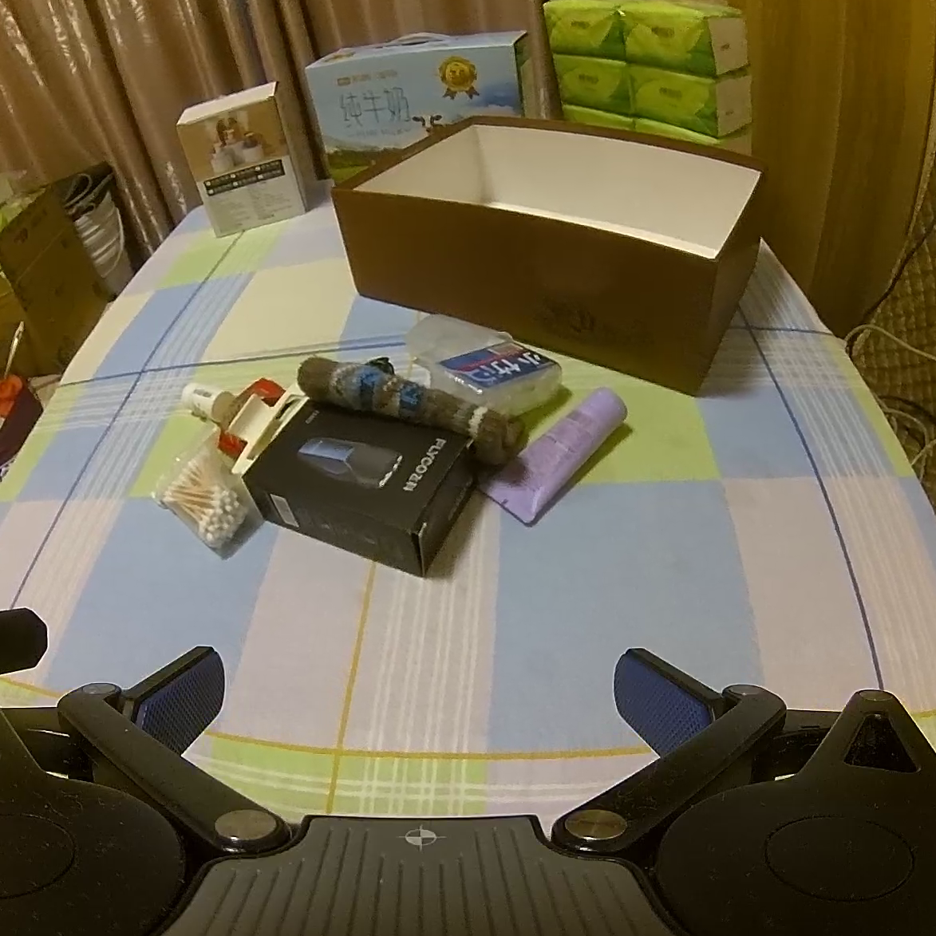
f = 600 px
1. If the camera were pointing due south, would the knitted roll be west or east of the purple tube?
east
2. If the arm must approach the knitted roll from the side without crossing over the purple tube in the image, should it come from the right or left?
left
